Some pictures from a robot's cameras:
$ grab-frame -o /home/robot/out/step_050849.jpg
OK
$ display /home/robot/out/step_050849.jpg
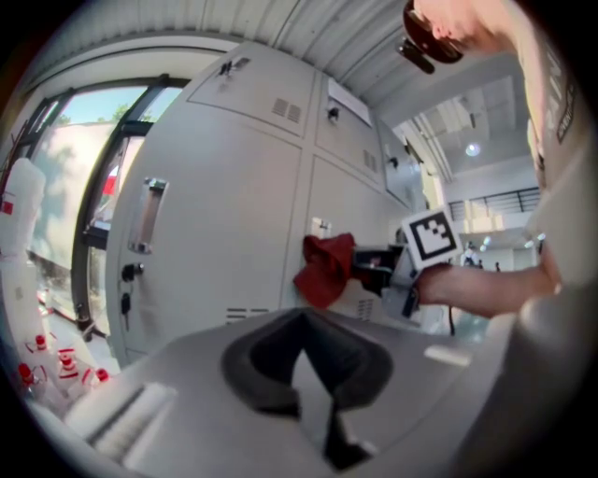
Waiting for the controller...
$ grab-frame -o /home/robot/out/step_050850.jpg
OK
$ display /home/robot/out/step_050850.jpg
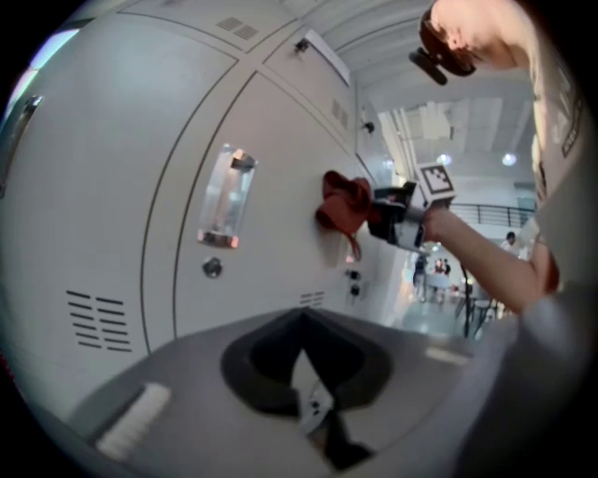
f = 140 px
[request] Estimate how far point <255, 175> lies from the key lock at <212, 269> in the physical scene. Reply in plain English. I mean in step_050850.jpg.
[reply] The segment joining the key lock at <212, 269> and point <255, 175> has a length of 116 mm.
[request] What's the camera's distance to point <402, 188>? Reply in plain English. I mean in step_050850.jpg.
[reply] The depth of point <402, 188> is 198 mm.
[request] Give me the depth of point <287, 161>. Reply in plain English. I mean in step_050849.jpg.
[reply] Relative to the camera, point <287, 161> sits at a depth of 253 mm.
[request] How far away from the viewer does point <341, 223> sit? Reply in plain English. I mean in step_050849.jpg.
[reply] The distance between the lens and point <341, 223> is 307 mm.
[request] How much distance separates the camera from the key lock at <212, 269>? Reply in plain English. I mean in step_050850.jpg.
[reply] From where the picture was taken, the key lock at <212, 269> is about 130 mm away.
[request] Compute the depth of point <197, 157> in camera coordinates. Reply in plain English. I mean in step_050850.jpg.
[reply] The distance from the camera to point <197, 157> comes out to 109 mm.
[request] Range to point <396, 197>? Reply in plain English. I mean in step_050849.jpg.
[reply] Point <396, 197> sits 462 mm from the camera.
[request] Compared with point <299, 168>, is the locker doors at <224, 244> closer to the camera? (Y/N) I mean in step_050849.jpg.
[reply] Y
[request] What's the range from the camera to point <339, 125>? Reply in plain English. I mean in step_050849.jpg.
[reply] The z-distance from the camera to point <339, 125> is 345 mm.
